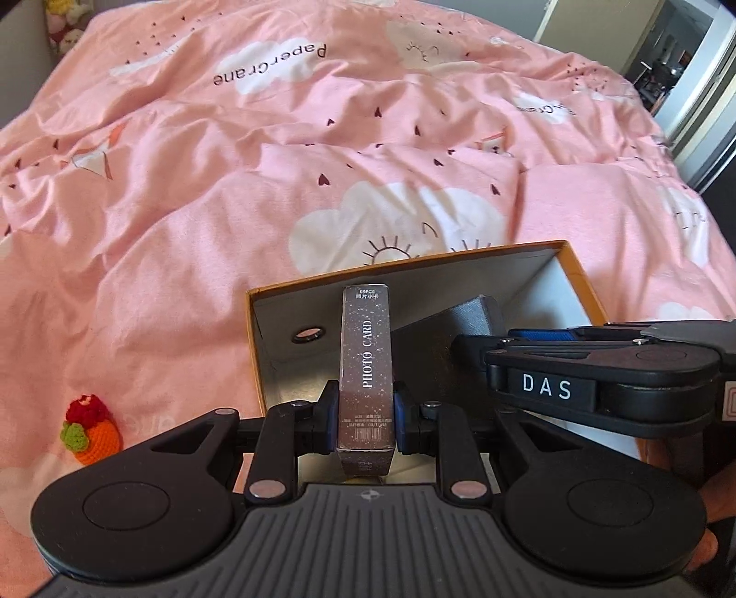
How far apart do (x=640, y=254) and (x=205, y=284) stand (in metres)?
0.41

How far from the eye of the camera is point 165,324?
8.68 inches

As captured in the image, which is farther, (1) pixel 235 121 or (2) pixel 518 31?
(2) pixel 518 31

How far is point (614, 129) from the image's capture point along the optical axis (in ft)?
1.81

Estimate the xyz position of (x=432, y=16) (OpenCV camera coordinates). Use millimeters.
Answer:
(161, -744, 635)

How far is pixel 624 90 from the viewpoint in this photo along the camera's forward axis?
708 millimetres

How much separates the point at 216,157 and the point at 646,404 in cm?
38.0

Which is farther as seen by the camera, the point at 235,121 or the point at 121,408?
the point at 235,121

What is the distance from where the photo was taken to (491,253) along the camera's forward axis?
0.650ft

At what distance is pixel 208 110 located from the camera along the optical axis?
347 millimetres

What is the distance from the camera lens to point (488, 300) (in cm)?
19.3

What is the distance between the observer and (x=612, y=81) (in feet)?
2.37

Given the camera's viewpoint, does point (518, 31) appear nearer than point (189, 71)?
No

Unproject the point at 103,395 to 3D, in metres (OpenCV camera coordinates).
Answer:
(-0.201, 0.066, 0.195)

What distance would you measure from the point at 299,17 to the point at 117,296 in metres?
0.50

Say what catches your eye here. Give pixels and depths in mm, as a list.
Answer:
- photo card box [366,364]: 144 mm

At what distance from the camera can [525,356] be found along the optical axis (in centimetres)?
10.8

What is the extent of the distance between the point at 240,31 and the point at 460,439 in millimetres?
602
